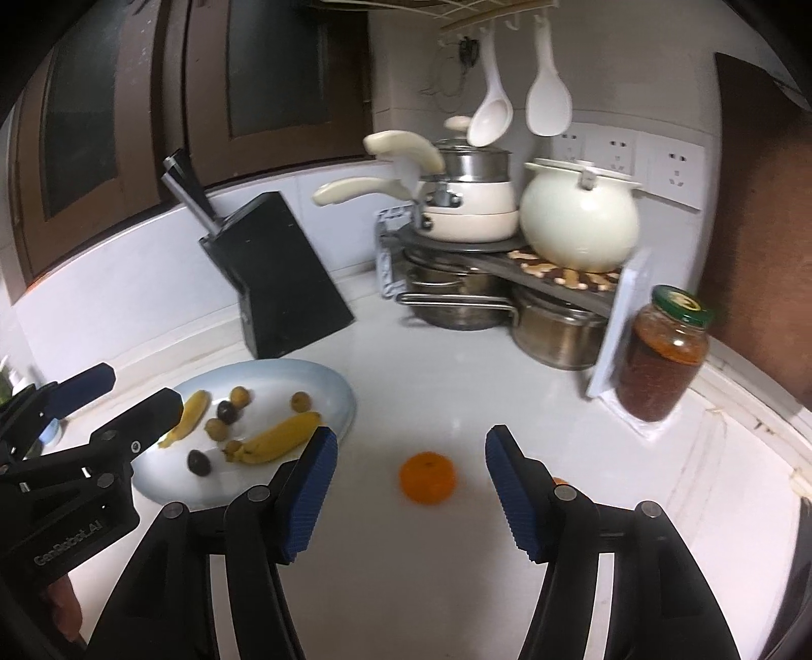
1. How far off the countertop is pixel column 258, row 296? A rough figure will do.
0.10 metres.
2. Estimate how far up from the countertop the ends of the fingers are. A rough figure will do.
0.15 metres.
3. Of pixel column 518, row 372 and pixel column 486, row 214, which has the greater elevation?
Pixel column 486, row 214.
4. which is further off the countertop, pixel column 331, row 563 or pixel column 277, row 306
Pixel column 277, row 306.
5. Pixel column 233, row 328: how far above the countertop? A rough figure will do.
0.03 metres.
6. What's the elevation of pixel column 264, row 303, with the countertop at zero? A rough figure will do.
0.09 metres.
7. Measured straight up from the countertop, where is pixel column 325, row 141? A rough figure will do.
0.31 metres.
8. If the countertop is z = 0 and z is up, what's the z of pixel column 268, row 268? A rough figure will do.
0.14 metres.
